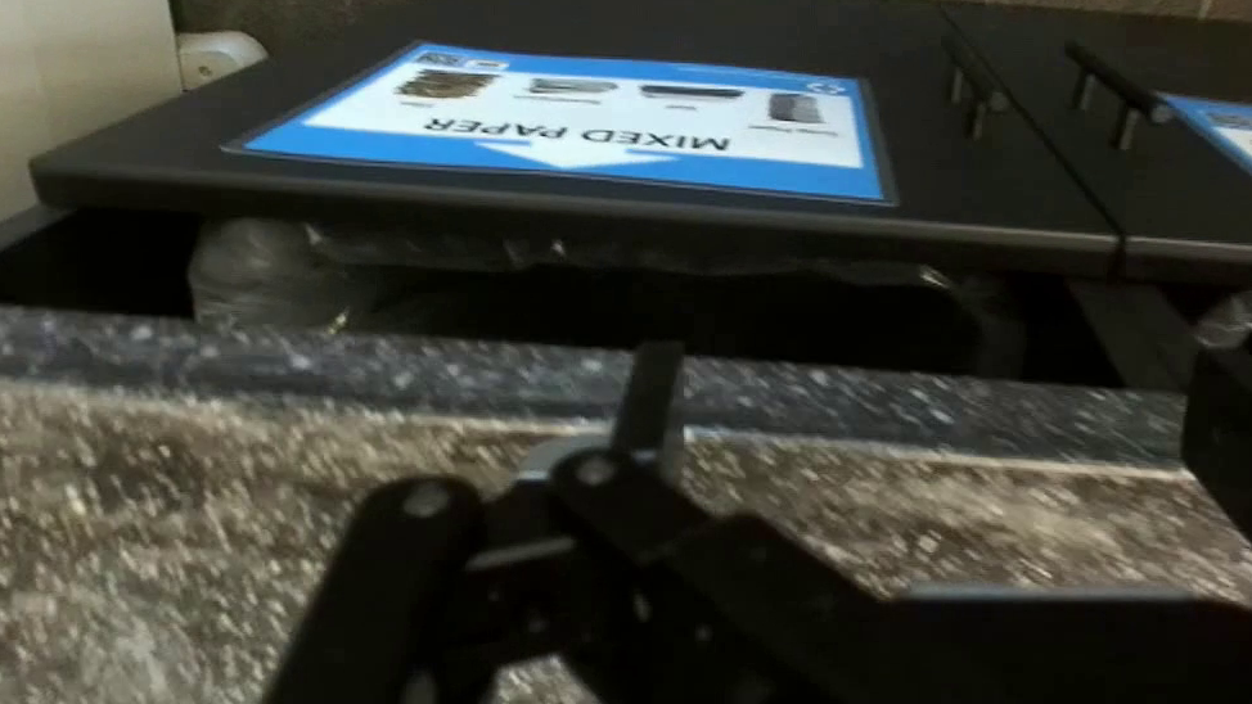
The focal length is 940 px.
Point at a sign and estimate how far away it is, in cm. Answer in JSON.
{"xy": [719, 127], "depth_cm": 48.5}
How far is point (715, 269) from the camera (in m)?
0.41
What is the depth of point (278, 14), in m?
1.05
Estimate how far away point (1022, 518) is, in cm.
22.4
